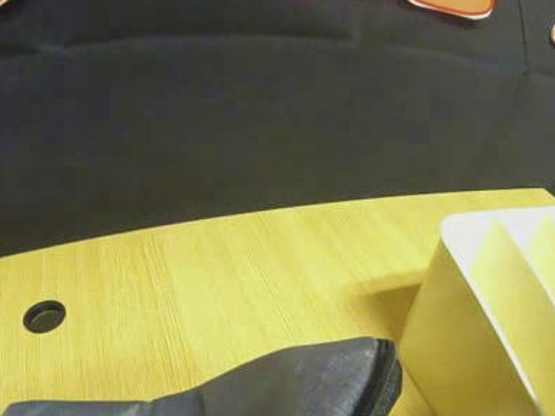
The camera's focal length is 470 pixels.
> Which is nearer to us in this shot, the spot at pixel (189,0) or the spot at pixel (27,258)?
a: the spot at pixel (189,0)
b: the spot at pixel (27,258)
a
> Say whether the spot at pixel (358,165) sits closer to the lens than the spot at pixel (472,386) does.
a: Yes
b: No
b
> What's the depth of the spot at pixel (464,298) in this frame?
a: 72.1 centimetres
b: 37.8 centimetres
b
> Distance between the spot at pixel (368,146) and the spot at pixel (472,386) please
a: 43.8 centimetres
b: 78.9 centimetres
a
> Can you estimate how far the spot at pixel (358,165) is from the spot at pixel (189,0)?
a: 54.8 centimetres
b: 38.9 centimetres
b
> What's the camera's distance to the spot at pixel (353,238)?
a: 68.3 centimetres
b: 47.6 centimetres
a
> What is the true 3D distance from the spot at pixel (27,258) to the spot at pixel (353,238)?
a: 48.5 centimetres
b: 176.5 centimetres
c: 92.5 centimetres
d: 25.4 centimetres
a
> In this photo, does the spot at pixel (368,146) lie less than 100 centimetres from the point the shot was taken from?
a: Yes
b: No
a
